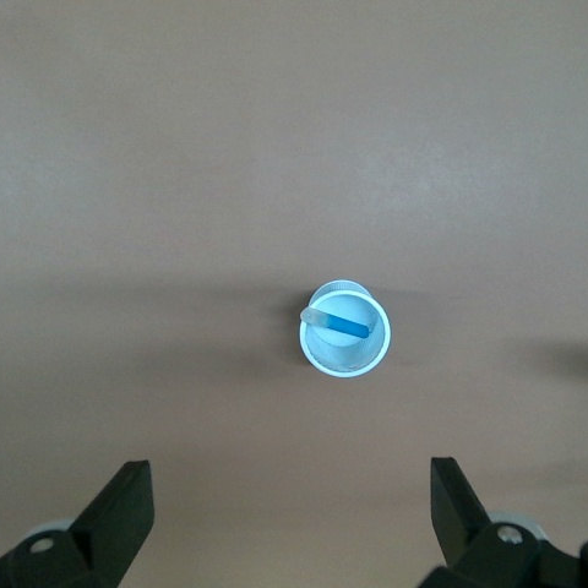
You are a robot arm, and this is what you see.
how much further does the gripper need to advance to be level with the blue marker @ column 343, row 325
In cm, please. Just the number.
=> 37.2
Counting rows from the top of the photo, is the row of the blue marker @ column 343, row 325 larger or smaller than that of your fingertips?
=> smaller
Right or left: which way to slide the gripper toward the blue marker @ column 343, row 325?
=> right
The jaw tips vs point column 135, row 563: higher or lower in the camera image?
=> higher
